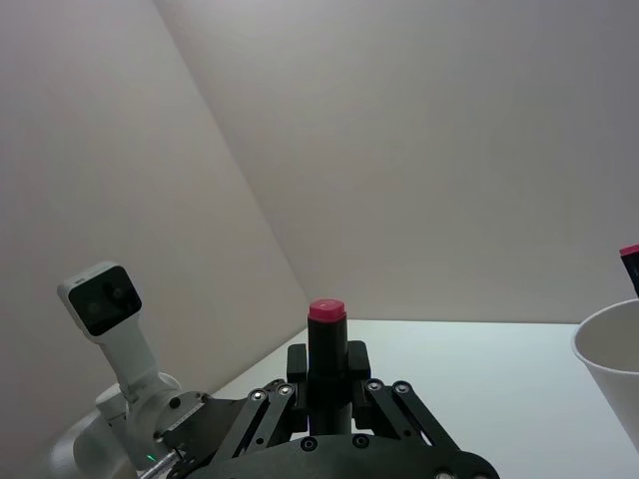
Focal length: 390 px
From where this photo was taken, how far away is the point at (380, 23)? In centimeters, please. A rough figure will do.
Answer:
47
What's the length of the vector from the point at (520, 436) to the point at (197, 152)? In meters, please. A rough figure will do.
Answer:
0.72
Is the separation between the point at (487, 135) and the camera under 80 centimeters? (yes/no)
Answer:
Yes.
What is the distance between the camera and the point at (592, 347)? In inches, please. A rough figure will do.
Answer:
11
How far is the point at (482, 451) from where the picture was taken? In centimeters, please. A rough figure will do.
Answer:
36
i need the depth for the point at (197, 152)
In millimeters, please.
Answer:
809
